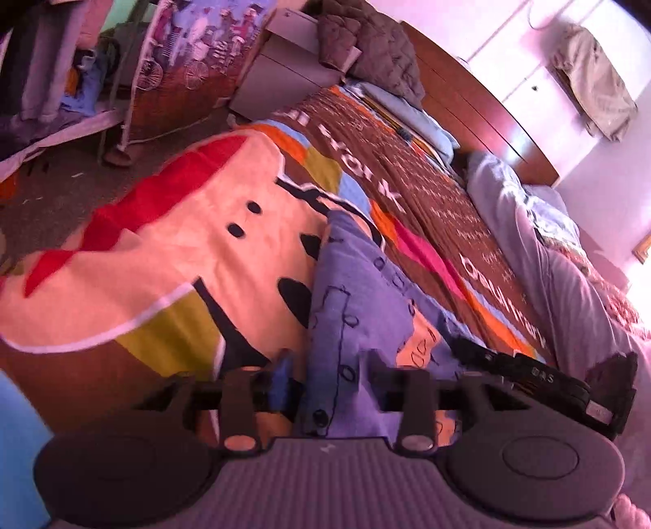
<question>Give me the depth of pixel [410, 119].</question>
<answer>Roughly 126.9 cm.</answer>
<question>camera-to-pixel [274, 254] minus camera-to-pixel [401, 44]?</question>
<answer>Estimated -98.2 cm.</answer>
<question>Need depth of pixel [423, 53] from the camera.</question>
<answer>Looks like 129.6 cm.</answer>
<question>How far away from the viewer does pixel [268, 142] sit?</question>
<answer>32.7 cm or so.</answer>
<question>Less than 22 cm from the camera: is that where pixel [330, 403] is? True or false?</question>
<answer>true</answer>
